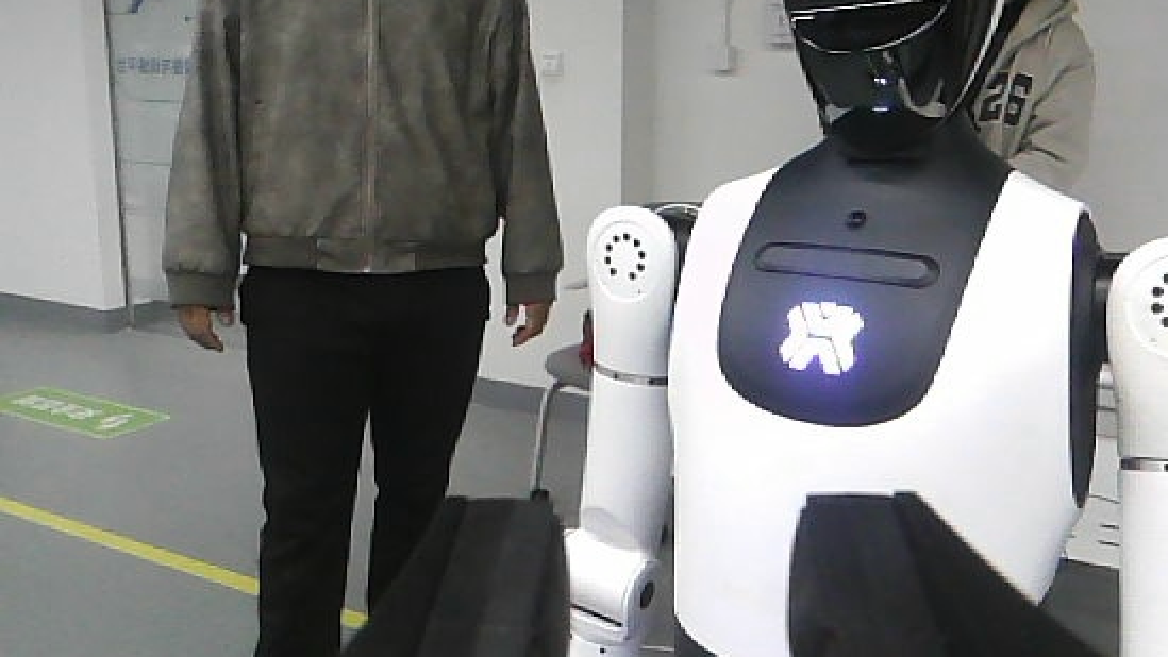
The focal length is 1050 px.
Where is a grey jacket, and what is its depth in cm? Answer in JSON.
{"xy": [364, 130], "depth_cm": 170.2}
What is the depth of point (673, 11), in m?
3.696
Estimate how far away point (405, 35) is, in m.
1.698
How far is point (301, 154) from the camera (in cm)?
168.3
